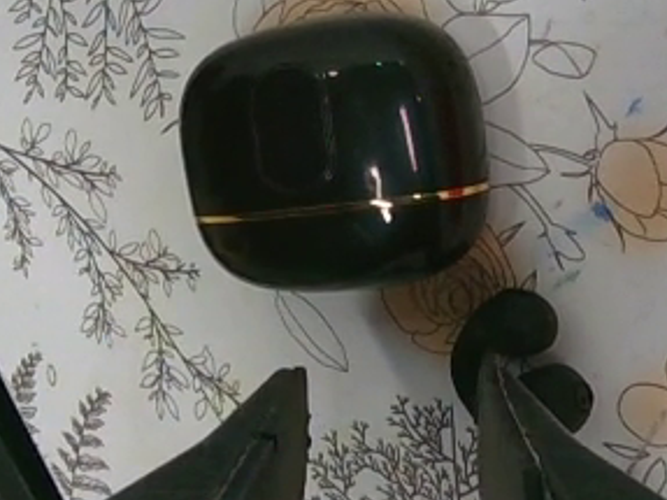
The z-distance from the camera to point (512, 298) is 15 cm.
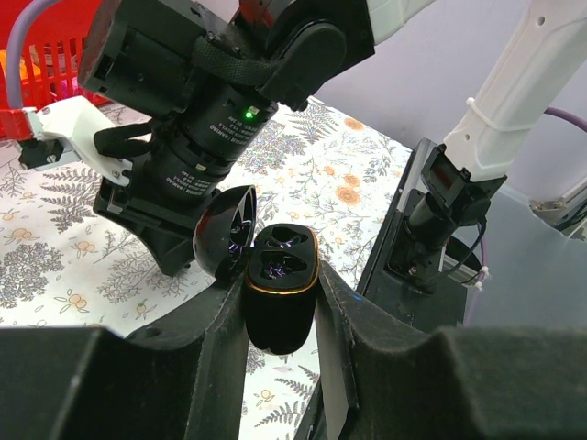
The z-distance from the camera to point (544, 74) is 31 cm.
